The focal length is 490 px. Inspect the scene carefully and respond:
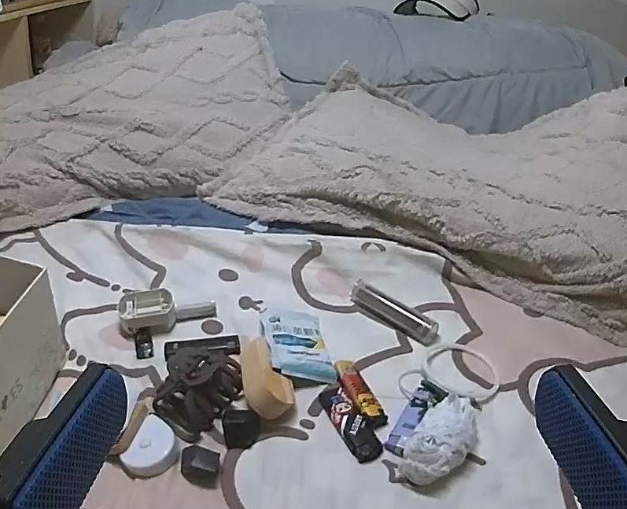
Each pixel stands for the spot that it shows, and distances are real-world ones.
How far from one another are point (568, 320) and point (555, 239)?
0.317 feet

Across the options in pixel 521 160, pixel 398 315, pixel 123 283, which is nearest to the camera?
pixel 398 315

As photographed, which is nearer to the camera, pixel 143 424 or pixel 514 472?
pixel 514 472

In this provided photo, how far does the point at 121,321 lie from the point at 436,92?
2.386 ft

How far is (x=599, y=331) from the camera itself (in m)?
0.491

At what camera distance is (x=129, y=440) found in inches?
14.34

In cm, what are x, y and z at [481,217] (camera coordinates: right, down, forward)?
(20.6, -4.4, 57.4)

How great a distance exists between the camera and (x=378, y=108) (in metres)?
0.847

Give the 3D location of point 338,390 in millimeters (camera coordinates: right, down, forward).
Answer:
(22, 123, 429)

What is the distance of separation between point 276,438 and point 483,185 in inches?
16.63

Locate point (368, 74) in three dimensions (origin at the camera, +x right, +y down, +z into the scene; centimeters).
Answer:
(10.8, -35.7, 91.5)

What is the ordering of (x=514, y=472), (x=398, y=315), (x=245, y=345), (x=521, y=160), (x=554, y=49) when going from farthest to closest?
(x=554, y=49)
(x=521, y=160)
(x=398, y=315)
(x=245, y=345)
(x=514, y=472)

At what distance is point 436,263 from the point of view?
57.3 centimetres

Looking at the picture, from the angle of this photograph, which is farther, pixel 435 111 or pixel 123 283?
pixel 435 111

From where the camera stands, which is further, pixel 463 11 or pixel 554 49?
pixel 463 11

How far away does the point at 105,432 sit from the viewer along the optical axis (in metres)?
0.098

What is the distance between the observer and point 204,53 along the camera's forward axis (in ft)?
2.711

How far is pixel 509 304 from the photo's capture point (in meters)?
0.538

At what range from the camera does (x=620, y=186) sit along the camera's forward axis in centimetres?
52.8

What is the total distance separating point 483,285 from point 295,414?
0.925 ft

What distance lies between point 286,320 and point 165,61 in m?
0.575

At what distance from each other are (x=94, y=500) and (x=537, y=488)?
35.2cm

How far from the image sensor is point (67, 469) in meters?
0.079
